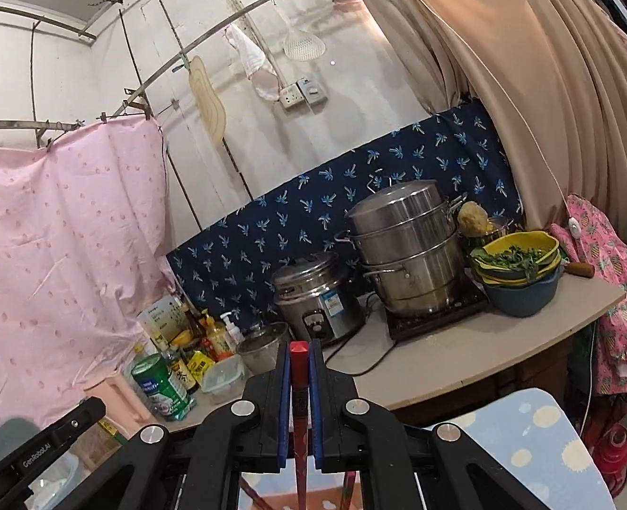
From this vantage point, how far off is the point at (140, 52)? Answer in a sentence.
In this image, the depth of the point at (140, 52) is roughly 1088 millimeters.
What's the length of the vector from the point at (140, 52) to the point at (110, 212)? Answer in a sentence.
The real-world distance between the point at (140, 52) and the point at (110, 212) is approximately 962 millimeters.
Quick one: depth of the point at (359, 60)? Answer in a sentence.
The depth of the point at (359, 60) is 1012 millimeters.
